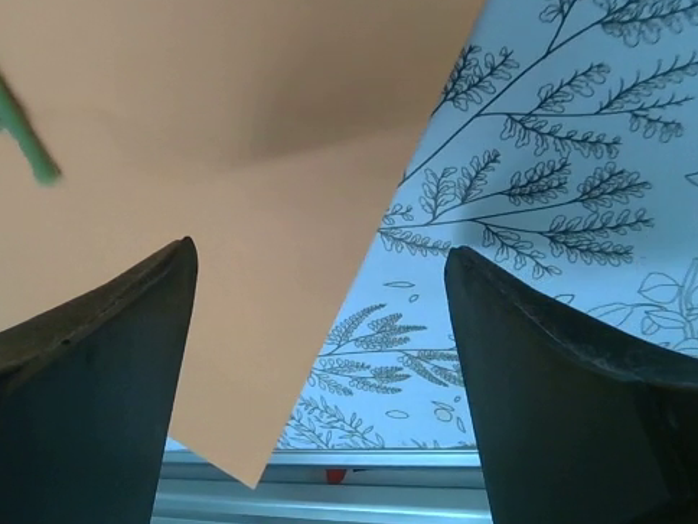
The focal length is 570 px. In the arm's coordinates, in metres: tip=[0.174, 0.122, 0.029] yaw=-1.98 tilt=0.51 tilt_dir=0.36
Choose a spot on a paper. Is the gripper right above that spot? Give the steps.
Paper: at (225, 26)
Spot straight below the gripper: (345, 218)
Error right in the picture ≈ -0.035 m
Error up in the picture ≈ 0.053 m
Picture right, in the arm's axes = (cos(yaw), sin(yaw)) = (cos(-1.98), sin(-1.98)) = (-0.398, -0.917)
Picture up, in the arm's axes = (-sin(yaw), cos(yaw)) = (0.917, -0.398)
Move = error right × picture right + error up × picture up = -0.035 × (-0.398, -0.917) + 0.053 × (0.917, -0.398) = (0.063, 0.011) m
New position = tip + move = (0.174, 0.122) + (0.063, 0.011) = (0.237, 0.133) m
Length of the move = √(0.063² + 0.011²) = 0.064 m
Lined up (within 0.02 m)? 0.064 ≥ 0.02, so no
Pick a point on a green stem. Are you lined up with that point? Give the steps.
Green stem: at (13, 117)
Spot straight below the gripper: (345, 218)
Error right in the picture ≈ -0.117 m
Error up in the picture ≈ 0.016 m
Picture right, in the arm's axes = (cos(yaw), sin(yaw)) = (cos(-1.98), sin(-1.98)) = (-0.398, -0.917)
Picture up, in the arm's axes = (-sin(yaw), cos(yaw)) = (0.917, -0.398)
Move = error right × picture right + error up × picture up = -0.117 × (-0.398, -0.917) + 0.016 × (0.917, -0.398) = (0.061, 0.101) m
New position = tip + move = (0.174, 0.122) + (0.061, 0.101) = (0.235, 0.223) m
Length of the move = √(0.061² + 0.101²) = 0.118 m
Lined up (within 0.02 m)? 0.118 ≥ 0.02, so no
